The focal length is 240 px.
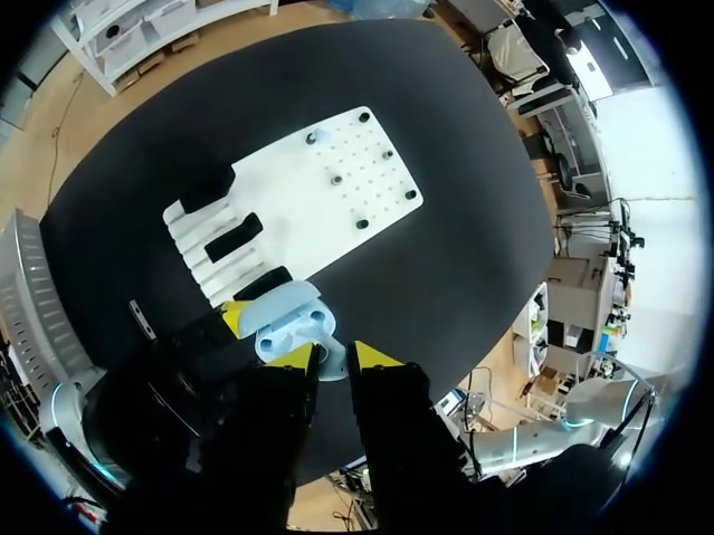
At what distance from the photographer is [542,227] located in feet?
1.45

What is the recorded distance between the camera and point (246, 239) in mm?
221

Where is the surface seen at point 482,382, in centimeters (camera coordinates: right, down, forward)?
(92.0, 84.1, 140.1)

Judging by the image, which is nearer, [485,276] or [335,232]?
[335,232]

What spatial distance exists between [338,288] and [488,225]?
28.4cm

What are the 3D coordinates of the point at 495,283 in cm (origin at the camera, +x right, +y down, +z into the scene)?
(25.5, 3.0, 38.2)

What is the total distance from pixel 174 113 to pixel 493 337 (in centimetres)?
64.4

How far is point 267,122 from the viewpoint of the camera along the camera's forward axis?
0.769 feet

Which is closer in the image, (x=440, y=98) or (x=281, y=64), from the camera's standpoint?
(x=281, y=64)

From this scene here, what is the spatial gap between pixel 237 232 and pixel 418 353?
296mm

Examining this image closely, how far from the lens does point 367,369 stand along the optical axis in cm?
8.6

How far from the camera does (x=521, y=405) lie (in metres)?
1.75

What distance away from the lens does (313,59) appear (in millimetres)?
241

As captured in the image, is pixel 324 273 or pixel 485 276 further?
pixel 485 276

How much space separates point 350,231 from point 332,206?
3.7cm

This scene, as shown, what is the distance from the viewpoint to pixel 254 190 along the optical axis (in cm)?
23.5

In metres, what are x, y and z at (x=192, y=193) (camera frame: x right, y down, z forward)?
(-0.166, -0.074, 0.189)

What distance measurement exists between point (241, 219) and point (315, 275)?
0.349 feet

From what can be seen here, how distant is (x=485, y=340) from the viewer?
0.39 m

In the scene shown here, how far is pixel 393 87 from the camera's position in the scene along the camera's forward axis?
0.28 metres

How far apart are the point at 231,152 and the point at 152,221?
0.13 metres
